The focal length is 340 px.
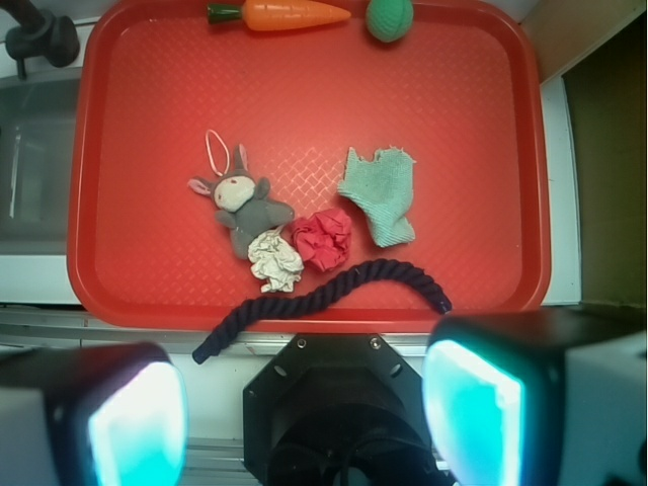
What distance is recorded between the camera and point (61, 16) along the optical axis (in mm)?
284

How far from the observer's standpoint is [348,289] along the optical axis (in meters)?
0.268

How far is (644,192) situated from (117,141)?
437 millimetres

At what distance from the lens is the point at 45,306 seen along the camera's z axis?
27.7cm

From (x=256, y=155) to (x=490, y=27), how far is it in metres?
0.257

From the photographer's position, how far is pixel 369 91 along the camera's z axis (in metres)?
0.295

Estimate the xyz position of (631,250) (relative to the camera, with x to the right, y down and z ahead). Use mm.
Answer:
(269, 2, 251)

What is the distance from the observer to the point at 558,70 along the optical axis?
27.8cm

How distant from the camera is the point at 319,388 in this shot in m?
0.232

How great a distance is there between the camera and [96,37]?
0.275 meters

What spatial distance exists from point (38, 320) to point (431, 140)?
1.256 feet

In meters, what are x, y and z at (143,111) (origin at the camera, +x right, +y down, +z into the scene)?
(-0.144, -0.119, 0.285)

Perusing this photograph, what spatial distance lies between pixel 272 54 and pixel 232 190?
142mm

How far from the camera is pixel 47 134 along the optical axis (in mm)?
286

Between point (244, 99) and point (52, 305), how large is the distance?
0.246 meters

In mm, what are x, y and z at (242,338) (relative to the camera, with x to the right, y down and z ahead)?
(-54, 75, 276)

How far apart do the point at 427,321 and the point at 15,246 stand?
36.6 cm

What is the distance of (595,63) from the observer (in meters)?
0.268
